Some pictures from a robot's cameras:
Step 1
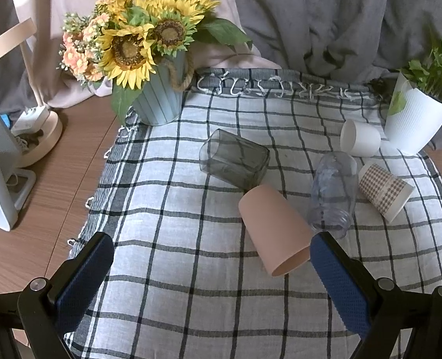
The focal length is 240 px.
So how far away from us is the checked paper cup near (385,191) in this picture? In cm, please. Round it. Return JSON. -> {"answer_cm": 31}
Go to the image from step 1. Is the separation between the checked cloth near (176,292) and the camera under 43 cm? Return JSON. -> {"answer": true}
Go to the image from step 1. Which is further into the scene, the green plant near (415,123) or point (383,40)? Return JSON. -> {"answer": "point (383,40)"}
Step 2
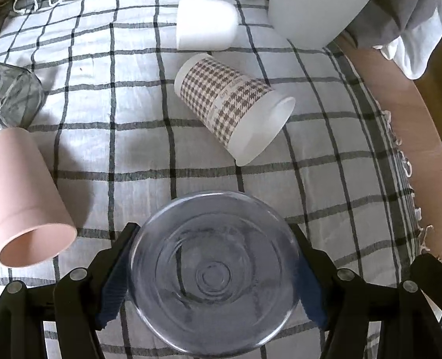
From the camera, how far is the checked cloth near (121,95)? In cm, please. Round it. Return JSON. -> {"answer_cm": 23}
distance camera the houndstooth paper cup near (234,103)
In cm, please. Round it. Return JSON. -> {"answer_cm": 17}
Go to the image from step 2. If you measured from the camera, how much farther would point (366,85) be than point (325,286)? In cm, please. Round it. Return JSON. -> {"answer_cm": 21}
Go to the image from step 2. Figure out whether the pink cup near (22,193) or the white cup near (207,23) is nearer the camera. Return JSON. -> {"answer": "pink cup"}
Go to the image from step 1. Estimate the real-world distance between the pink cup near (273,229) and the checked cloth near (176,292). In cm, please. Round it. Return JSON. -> {"answer_cm": 15}
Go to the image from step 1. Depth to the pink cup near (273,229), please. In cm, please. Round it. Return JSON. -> {"answer_cm": 27}
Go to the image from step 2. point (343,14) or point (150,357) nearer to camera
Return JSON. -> {"answer": "point (150,357)"}
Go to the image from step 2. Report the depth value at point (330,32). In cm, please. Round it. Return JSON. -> {"answer_cm": 27}
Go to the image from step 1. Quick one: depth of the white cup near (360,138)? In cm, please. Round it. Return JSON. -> {"answer_cm": 37}
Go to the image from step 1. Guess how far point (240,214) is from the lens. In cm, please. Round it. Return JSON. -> {"answer_cm": 35}
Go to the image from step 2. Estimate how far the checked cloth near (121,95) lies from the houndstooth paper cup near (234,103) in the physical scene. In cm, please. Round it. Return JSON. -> {"answer_cm": 13}
